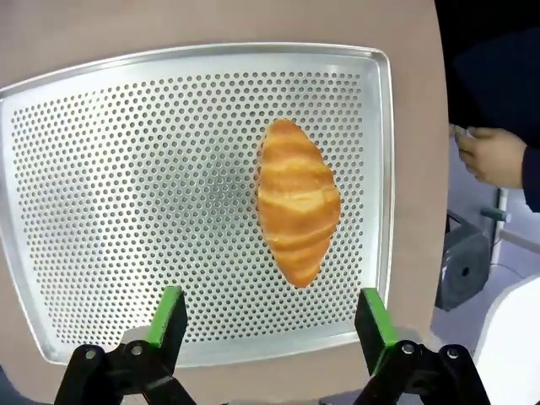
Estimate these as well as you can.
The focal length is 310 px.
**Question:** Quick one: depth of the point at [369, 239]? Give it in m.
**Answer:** 0.301 m

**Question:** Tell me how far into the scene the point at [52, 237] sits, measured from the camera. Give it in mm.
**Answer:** 248 mm

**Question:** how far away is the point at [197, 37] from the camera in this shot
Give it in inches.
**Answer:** 9.3 in

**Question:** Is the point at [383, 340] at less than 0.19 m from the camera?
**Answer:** yes

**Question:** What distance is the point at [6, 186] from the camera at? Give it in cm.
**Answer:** 22.8 cm

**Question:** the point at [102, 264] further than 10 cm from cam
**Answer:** yes

